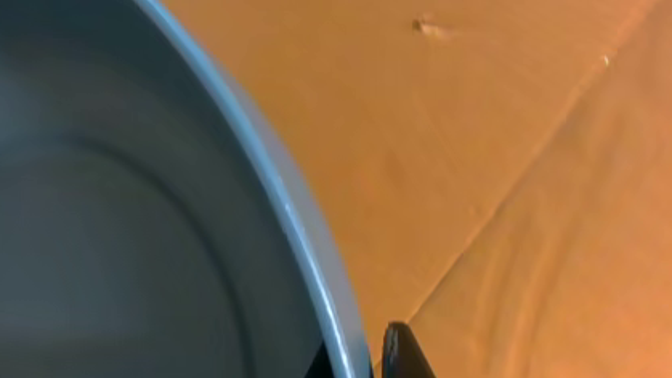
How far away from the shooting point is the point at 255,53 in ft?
1.342

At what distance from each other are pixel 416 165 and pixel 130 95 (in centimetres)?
29.6

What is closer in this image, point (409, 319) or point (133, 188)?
point (133, 188)

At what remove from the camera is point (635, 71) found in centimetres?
32.1

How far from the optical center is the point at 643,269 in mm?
367

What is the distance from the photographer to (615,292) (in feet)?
1.251

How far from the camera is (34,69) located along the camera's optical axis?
134 mm

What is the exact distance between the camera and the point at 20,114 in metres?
0.140

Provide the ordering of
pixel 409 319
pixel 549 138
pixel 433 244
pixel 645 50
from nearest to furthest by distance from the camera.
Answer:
pixel 645 50, pixel 549 138, pixel 433 244, pixel 409 319

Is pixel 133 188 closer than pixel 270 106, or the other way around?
pixel 133 188

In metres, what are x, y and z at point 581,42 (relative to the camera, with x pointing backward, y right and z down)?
(-0.326, 0.158, -0.094)

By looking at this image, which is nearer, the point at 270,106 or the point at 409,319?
the point at 270,106

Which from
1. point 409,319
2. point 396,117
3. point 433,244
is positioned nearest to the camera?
point 396,117

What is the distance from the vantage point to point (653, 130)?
33.0cm

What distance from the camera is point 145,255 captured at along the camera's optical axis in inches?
5.16

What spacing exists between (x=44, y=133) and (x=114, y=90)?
29 mm

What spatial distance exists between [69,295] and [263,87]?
0.299m

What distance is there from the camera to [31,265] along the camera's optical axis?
0.145m

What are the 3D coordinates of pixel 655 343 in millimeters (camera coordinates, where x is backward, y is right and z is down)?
(-385, 243, 118)

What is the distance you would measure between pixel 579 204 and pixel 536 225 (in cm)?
3.4

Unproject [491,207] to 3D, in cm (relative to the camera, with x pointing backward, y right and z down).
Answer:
(-39.1, 11.8, 1.4)

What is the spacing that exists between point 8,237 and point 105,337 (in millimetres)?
41

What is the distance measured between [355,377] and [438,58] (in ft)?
1.045
